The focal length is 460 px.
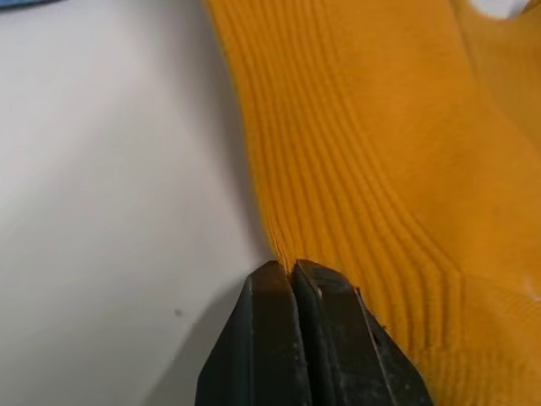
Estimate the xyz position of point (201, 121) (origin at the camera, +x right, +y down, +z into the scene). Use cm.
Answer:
(-1.7, -2.0, 11.2)

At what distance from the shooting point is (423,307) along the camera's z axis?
3.66 inches

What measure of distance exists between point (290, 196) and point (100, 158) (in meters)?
0.044

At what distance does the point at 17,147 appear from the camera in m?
0.099

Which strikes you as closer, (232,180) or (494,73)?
(232,180)

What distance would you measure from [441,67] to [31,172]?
11.2 cm

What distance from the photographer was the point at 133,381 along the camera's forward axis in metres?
0.081

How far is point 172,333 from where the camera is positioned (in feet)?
0.288

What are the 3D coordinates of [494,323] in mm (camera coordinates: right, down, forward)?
(44, 24, 90)

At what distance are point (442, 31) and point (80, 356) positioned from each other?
0.131 meters

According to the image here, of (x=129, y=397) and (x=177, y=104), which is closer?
(x=129, y=397)

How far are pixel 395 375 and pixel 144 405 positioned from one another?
0.149 ft

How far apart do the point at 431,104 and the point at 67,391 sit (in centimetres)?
11.2

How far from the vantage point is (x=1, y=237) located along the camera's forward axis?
0.288 feet

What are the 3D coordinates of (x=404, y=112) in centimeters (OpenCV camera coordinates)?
(3.5, -2.3, 12.2)

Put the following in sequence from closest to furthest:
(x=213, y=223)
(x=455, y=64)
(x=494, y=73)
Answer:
(x=213, y=223) < (x=455, y=64) < (x=494, y=73)

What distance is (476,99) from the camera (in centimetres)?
13.7

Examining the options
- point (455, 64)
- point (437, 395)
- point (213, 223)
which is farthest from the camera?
point (455, 64)

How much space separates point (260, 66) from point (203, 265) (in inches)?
1.98

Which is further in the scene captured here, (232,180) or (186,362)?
(232,180)

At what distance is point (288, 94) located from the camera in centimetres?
11.2

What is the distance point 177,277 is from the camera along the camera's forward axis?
0.307ft

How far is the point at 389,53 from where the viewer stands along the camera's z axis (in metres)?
0.126
